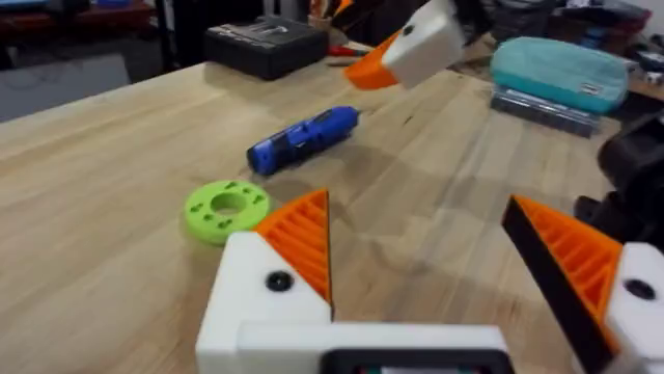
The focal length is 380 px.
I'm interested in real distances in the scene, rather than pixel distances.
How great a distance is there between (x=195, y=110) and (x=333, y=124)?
0.749 ft

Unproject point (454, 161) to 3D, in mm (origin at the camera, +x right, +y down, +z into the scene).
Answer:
(190, -44, 570)

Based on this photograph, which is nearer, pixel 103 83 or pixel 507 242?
pixel 507 242

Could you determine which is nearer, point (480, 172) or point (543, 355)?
point (543, 355)

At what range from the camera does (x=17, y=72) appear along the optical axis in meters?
1.21

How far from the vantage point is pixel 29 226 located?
366 mm

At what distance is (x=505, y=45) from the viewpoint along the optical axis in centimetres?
75.3

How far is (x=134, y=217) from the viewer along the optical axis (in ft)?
1.29

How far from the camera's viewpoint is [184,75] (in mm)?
698

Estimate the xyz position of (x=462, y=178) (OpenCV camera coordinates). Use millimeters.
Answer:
(189, -18, 535)

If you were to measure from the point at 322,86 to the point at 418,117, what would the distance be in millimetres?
197

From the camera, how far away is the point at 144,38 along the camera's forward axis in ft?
10.59

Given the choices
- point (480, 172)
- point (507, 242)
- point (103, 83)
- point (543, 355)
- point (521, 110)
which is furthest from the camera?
point (103, 83)

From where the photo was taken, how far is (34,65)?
1242mm

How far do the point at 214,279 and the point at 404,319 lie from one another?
175 mm

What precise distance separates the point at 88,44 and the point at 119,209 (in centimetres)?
128.0

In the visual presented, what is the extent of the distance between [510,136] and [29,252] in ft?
2.27

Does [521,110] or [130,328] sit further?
[521,110]

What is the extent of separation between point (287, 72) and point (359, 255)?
1.603 feet

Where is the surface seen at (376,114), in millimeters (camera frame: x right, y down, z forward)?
(83, -134, 666)

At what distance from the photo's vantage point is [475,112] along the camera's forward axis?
0.73 metres

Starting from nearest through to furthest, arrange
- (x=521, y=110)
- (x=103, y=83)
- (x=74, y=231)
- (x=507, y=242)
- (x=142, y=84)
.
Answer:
(x=74, y=231) → (x=507, y=242) → (x=142, y=84) → (x=521, y=110) → (x=103, y=83)

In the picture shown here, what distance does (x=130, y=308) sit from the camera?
1.022ft
